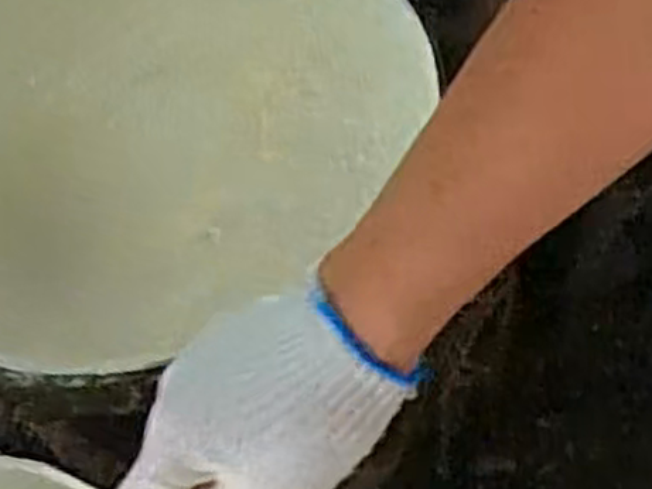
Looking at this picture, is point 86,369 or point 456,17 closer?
point 86,369

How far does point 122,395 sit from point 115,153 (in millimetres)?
160

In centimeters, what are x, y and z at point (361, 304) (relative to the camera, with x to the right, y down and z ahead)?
(1.4, 2.4, 41.2)

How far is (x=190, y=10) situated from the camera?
72.4 cm

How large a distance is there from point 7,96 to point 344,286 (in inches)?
14.42

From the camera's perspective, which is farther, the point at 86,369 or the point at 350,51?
the point at 350,51

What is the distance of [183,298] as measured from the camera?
0.582 m

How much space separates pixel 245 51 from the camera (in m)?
0.693

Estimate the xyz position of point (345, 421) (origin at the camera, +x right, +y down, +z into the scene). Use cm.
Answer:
(0.8, 7.0, 40.7)

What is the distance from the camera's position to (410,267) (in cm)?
41.2

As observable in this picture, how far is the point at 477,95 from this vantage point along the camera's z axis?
40.1 centimetres

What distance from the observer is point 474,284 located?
0.409m

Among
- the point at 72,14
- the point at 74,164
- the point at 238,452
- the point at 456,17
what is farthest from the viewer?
the point at 456,17

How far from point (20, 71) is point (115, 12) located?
0.080 meters

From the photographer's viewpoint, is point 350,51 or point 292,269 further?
point 350,51

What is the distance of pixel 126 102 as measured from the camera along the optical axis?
26.72 inches

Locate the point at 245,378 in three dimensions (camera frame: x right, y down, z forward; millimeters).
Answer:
(-33, 54, 419)

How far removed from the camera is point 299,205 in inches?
23.81

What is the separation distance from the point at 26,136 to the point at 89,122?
0.041 m

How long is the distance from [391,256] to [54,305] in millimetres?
254

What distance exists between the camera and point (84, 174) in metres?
0.641

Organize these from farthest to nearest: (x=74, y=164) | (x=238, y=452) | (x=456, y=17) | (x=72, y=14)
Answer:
(x=456, y=17) > (x=72, y=14) > (x=74, y=164) > (x=238, y=452)

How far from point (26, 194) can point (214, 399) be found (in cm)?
27.4
